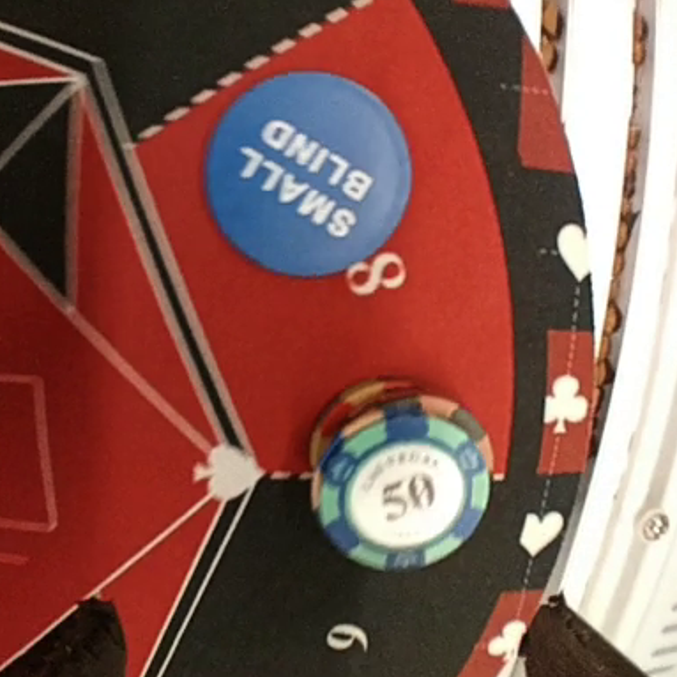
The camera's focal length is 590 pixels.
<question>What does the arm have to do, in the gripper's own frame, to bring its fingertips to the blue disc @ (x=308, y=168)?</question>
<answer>0.005 m to the left, 0.065 m up and 0.075 m forward</answer>
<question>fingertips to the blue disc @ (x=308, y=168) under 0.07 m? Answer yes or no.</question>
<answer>no</answer>
